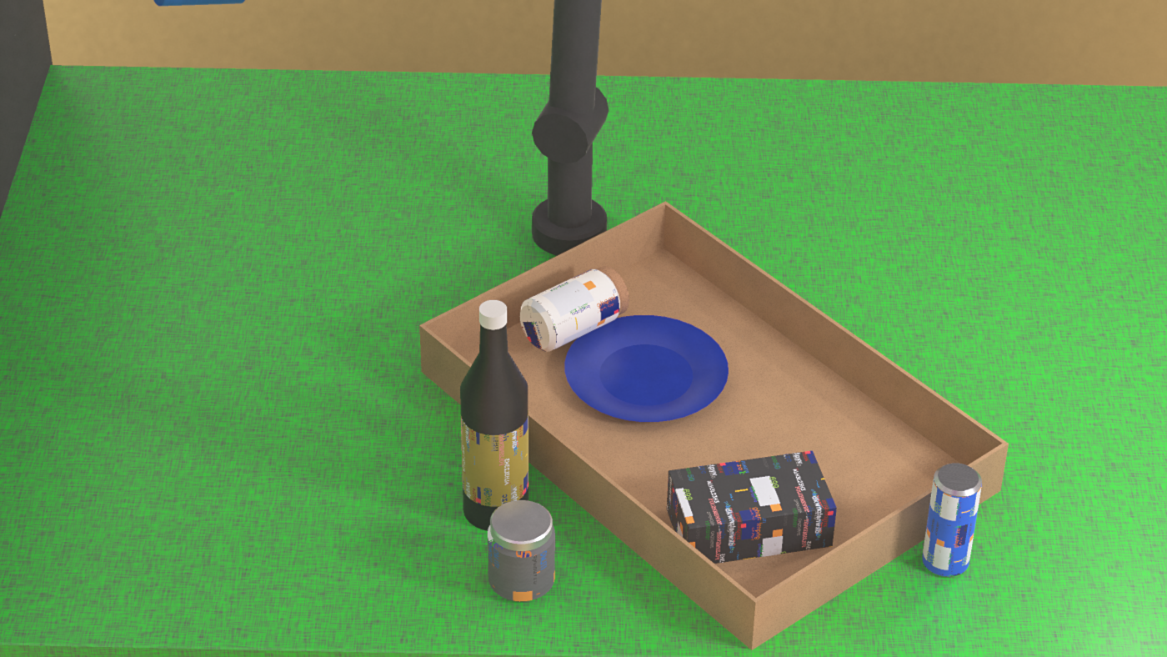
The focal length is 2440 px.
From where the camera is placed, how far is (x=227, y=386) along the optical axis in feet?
9.85

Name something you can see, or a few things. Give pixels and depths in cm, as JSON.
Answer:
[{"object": "plate", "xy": [647, 368], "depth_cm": 302.7}, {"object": "bottle", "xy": [493, 423], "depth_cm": 270.6}]

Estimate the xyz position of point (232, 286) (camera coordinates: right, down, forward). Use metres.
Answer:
(-0.452, -0.054, 3.152)

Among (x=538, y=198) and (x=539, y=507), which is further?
(x=538, y=198)

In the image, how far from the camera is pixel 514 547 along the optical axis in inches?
105.22

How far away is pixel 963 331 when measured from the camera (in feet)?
10.18

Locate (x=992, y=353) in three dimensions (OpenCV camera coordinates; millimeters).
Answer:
(513, 32, 3068)

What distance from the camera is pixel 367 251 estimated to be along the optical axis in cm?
321.2

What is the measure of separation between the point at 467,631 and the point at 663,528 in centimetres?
24.6

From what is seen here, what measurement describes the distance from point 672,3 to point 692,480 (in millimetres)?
2550

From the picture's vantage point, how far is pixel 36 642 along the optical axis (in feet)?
8.77

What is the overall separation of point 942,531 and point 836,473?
20.6 centimetres

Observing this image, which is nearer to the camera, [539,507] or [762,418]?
[539,507]

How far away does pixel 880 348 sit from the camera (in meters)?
3.07

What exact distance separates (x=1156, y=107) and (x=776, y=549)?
3.572 feet

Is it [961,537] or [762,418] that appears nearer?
[961,537]

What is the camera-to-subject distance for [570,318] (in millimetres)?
2998

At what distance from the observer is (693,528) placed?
2.73 metres
